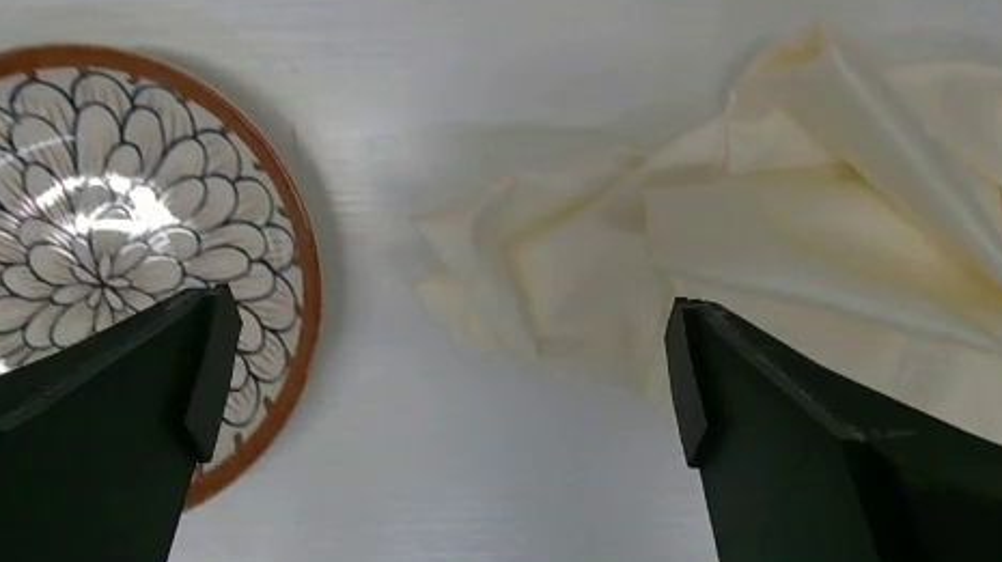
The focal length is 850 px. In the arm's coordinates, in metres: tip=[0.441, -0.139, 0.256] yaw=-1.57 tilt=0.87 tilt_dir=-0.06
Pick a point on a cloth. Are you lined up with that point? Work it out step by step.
Cloth: at (914, 222)
Going straight down, the gripper lands at: (434, 252)
Gap right in the image: about 0.194 m
Gap up in the image: about 0.013 m
Image right, in the arm's axes = (cos(yaw), sin(yaw)) = (cos(-1.57), sin(-1.57)) = (0.001, -1.000)
Image up, in the arm's axes = (-sin(yaw), cos(yaw)) = (1.000, 0.001)
Move = gap right * image right + gap up * image up = 0.194 * (0.001, -1.000) + 0.013 * (1.000, 0.001) = (0.013, -0.194) m
Target = tip + move = (0.441, -0.139) + (0.013, -0.194) = (0.454, -0.333) m
Distance to move = sqrt(0.013^2 + (-0.194)^2) = 0.194 m
Lined up (within 0.02 m)? 0.194 >= 0.02, so no
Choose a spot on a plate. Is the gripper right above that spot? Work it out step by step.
Plate: at (52, 188)
Going straight down, the gripper lands at: (434, 252)
Gap right in the image: about -0.170 m
Gap up in the image: about 0.024 m
Image right, in the arm's axes = (cos(yaw), sin(yaw)) = (cos(-1.57), sin(-1.57)) = (0.001, -1.000)
Image up, in the arm's axes = (-sin(yaw), cos(yaw)) = (1.000, 0.001)
Move = gap right * image right + gap up * image up = -0.170 * (0.001, -1.000) + 0.024 * (1.000, 0.001) = (0.024, 0.170) m
Target = tip + move = (0.441, -0.139) + (0.024, 0.170) = (0.465, 0.031) m
Distance to move = sqrt(0.024^2 + 0.170^2) = 0.172 m
Lined up (within 0.02 m)? 0.172 >= 0.02, so no
